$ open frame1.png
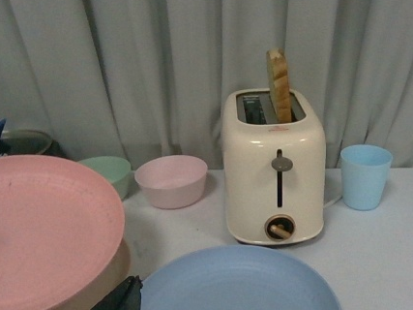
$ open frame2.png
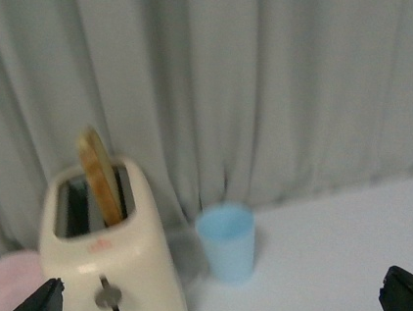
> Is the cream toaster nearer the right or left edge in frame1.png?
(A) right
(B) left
A
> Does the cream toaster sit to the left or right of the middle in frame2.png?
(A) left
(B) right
A
